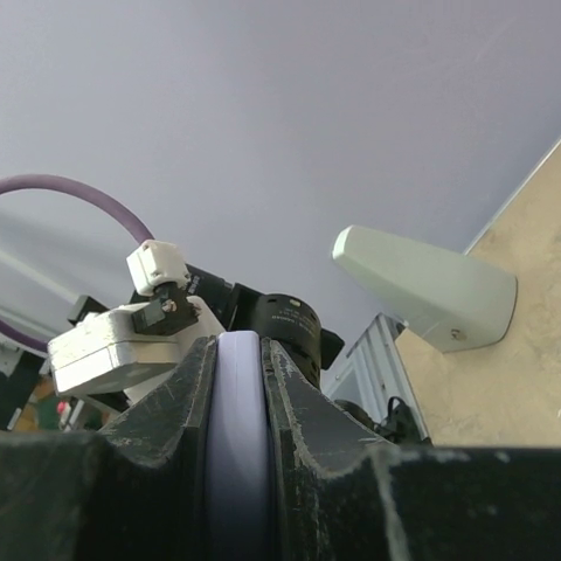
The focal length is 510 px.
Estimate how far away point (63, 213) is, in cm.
86.7
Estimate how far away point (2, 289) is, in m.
0.990
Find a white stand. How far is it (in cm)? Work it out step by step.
Location: (441, 289)
Opposite edges: (333, 259), (508, 323)
Apparent size = sqrt((508 - 333)^2 + (323 - 259)^2) = 186 px
Real size: about 20.4 cm
Distance = focal length * real size / apparent size = 510 * 20.4 / 186 = 55.9 cm
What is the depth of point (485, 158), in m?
0.683
